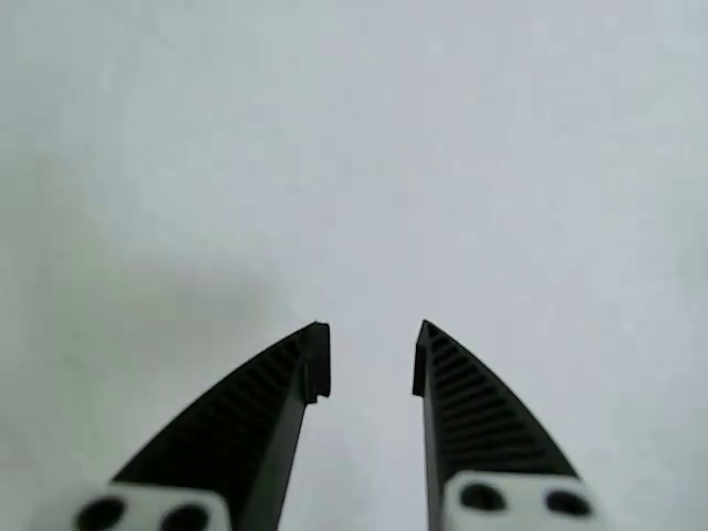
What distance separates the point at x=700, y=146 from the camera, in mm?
185 mm
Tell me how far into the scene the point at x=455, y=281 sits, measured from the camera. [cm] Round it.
20 cm
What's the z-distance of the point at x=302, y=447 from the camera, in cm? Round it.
21 cm
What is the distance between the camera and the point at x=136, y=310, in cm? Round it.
21 cm
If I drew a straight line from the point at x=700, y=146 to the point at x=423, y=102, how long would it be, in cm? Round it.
10 cm
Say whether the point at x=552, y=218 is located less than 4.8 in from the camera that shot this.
nope
